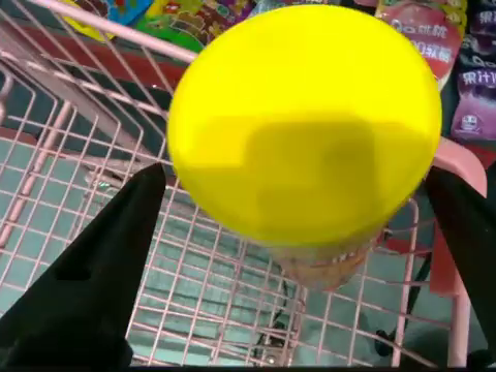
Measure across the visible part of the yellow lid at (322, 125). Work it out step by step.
Real span ≈ 7.2 cm
Endpoints: (168, 125), (439, 125)
Apparent span = 439 − 168 = 271 px
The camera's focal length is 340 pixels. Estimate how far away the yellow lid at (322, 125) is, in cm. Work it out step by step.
Depth = focal length × real span / apparent span = 340 × 7.2 / 271 = 9.0 cm
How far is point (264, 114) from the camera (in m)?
0.090
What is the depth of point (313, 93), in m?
0.089
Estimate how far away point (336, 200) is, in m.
0.083
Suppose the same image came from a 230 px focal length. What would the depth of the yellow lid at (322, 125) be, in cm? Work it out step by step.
Depth = focal length × real span / apparent span = 230 × 7.2 / 271 = 6.1 cm
